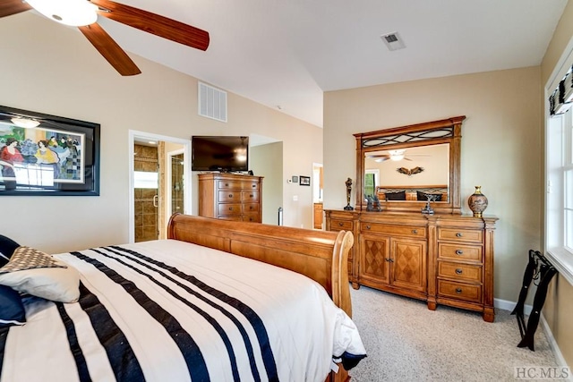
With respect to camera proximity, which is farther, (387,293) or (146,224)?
(146,224)

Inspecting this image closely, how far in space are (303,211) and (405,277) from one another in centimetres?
371

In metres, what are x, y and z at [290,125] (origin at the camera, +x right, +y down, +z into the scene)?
(0.10, -1.55, 5.84)

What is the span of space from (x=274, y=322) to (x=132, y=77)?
361 centimetres

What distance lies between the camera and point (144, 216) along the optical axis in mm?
5473

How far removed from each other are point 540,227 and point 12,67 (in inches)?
219

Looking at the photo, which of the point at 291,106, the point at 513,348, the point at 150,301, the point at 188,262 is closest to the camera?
the point at 150,301

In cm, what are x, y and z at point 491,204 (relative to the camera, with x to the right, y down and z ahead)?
(230, 15, 278)

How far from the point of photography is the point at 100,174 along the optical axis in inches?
119

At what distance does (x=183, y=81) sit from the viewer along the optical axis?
3816 mm

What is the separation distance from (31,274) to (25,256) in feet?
1.15

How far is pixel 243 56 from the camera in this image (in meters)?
3.20

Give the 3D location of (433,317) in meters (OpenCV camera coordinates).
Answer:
(1.48, 1.27, 2.47)

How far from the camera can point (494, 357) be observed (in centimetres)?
188

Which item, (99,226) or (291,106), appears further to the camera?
(291,106)

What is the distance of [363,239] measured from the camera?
3.11 m

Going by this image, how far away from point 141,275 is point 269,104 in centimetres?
433

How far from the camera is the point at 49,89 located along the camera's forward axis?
2654 mm

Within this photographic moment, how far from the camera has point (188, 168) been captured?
3.95 m

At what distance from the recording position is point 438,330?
223cm

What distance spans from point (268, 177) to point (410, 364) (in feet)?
15.7

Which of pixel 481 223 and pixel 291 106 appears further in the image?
pixel 291 106

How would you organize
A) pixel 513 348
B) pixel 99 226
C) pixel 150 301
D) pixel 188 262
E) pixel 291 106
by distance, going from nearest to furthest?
pixel 150 301, pixel 188 262, pixel 513 348, pixel 99 226, pixel 291 106
